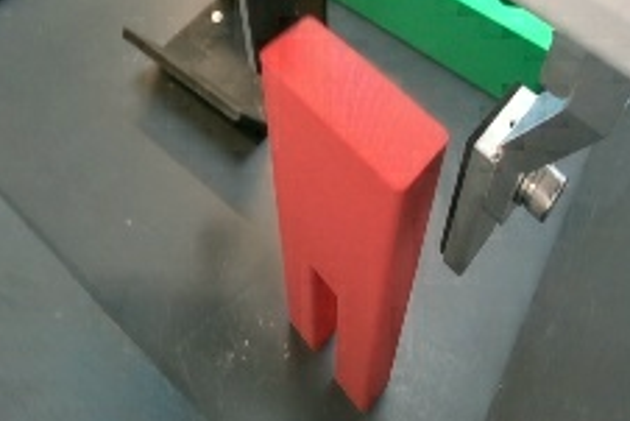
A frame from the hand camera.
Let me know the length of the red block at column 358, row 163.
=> 141 mm.
